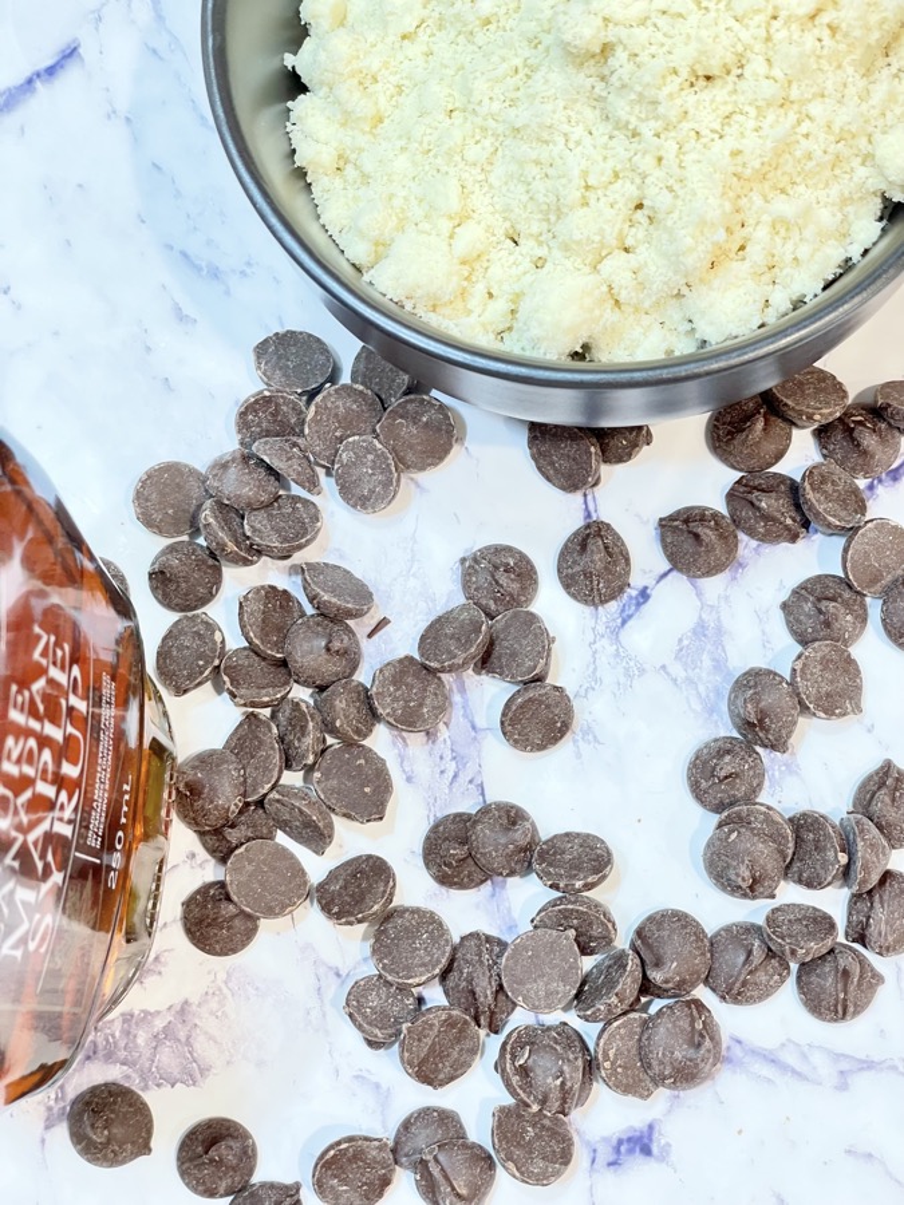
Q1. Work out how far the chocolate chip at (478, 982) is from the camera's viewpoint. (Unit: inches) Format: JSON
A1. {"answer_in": 12.8}

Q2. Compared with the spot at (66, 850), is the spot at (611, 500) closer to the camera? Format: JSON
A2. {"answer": false}

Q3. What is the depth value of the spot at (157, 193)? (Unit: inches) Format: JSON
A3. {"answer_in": 14.0}

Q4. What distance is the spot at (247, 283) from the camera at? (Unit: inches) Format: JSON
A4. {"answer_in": 13.9}

